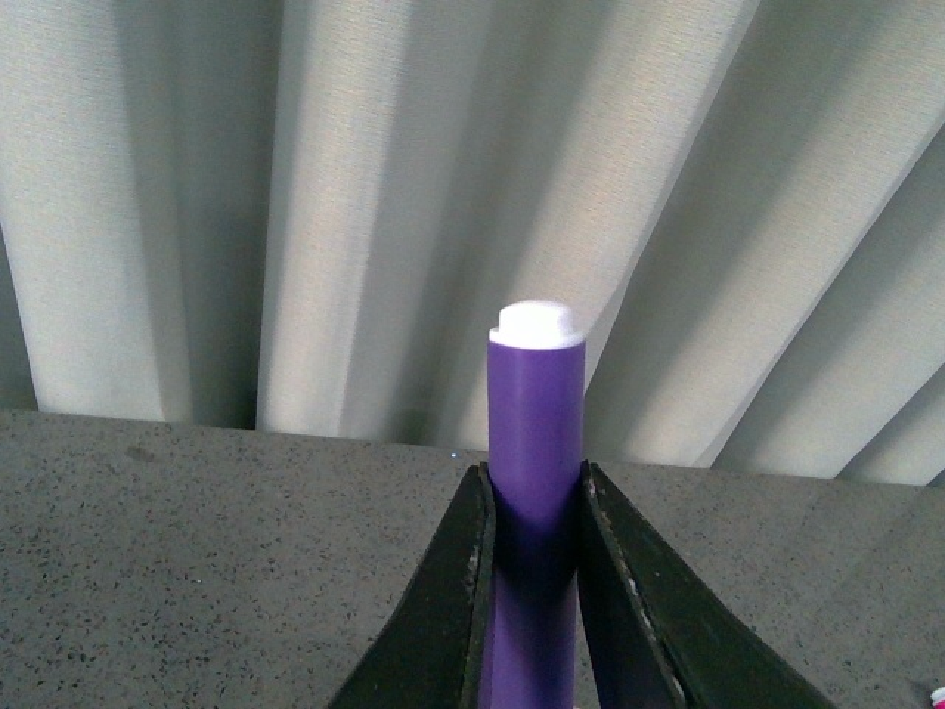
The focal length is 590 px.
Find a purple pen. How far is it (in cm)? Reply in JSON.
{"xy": [536, 346], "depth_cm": 8.3}
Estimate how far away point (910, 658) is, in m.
0.334
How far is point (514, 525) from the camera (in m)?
0.089
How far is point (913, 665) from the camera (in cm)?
33.0
